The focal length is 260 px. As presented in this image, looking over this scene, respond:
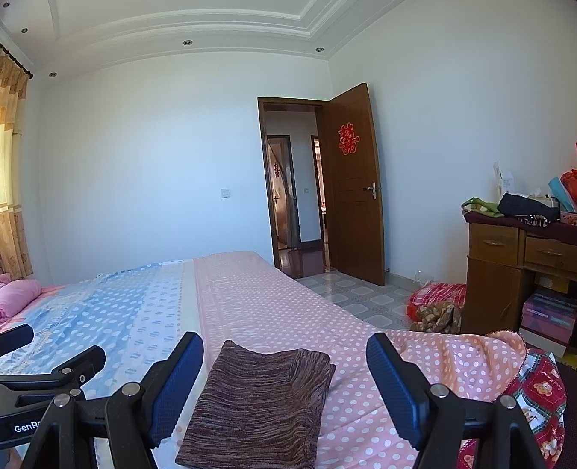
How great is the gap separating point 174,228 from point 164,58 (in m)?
2.008

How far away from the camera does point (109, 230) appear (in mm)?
2195

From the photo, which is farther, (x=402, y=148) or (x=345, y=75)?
(x=345, y=75)

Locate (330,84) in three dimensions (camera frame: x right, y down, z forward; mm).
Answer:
(537, -1937, 2944)

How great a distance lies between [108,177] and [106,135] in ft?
1.555

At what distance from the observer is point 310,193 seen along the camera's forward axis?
315.4 cm

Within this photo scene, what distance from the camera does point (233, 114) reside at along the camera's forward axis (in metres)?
2.620

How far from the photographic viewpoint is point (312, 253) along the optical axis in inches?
124.20

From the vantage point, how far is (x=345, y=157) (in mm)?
2690

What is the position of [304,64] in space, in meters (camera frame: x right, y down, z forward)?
(0.215, -2.229, 2.895)

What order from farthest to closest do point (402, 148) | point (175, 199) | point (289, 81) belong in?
point (289, 81), point (175, 199), point (402, 148)

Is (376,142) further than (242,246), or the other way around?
(242,246)

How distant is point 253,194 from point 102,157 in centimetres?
169.9

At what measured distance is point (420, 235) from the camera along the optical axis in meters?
1.964

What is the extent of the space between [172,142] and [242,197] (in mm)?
950

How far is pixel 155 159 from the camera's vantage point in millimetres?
2338

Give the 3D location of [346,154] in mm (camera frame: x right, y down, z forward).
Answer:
(618, -861, 2669)

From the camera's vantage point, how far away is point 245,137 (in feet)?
8.825

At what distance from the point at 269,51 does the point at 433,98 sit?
2.031 meters

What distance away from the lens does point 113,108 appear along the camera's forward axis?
2.115 m

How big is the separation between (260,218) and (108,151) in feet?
5.957

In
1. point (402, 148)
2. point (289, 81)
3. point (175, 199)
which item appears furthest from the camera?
point (289, 81)

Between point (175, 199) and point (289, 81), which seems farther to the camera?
point (289, 81)
